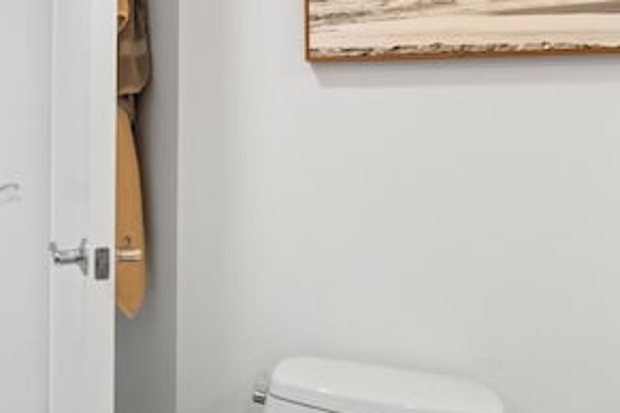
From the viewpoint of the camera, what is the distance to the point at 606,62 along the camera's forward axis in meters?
1.35

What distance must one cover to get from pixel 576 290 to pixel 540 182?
0.21 metres

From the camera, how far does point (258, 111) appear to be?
1511 millimetres

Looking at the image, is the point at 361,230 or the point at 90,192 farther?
the point at 361,230

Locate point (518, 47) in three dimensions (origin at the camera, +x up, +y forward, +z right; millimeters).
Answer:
(303, 1355, 382)

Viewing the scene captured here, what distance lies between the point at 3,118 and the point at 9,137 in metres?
0.06

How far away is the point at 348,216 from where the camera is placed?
1501 millimetres

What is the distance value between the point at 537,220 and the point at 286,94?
0.55m

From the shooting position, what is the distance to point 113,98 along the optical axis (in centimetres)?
113

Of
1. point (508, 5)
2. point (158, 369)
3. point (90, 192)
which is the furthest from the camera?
point (158, 369)

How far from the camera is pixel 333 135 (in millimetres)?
1489

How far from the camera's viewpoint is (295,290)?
1539 millimetres

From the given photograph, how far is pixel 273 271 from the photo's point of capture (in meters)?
1.54

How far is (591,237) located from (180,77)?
2.90 feet

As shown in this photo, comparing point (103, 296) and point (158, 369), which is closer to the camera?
point (103, 296)

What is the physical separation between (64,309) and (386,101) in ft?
2.73

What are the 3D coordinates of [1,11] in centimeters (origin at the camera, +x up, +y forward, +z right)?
(60, 192, -95)

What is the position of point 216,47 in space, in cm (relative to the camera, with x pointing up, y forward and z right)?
(36, 151, -21)

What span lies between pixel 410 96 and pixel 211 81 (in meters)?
0.43

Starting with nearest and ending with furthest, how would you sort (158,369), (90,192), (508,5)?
1. (90,192)
2. (508,5)
3. (158,369)

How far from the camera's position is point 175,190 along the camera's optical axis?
1562 millimetres

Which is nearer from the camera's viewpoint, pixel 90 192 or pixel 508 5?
pixel 90 192

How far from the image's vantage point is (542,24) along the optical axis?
1341 mm
